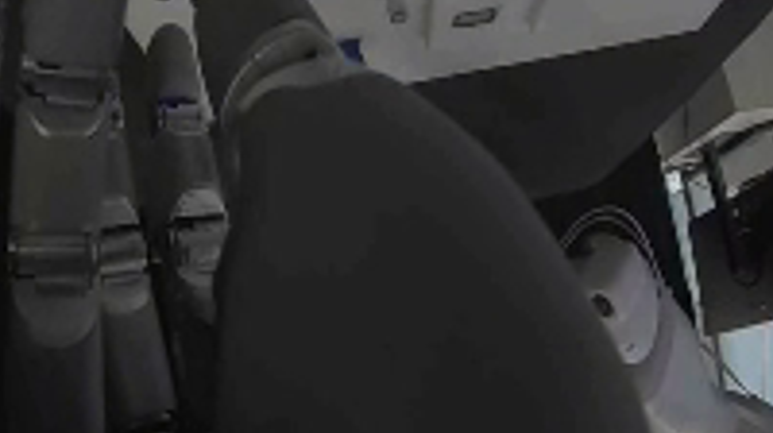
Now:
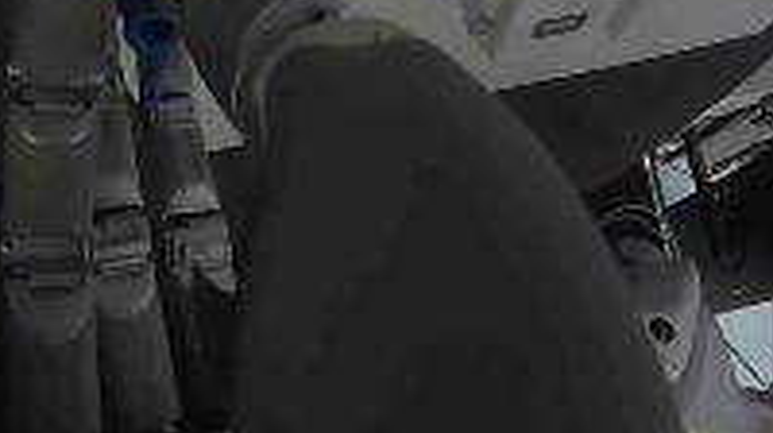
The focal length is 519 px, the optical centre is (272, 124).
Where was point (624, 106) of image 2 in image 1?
[582, 98]
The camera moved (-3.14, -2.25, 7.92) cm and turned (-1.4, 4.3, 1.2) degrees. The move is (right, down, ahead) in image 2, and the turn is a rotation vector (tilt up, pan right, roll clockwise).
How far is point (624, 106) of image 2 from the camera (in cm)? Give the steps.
Same point in image 1: (582, 98)
Lens distortion: too large to triangulate
Depth by eye ≈ 34.5 cm
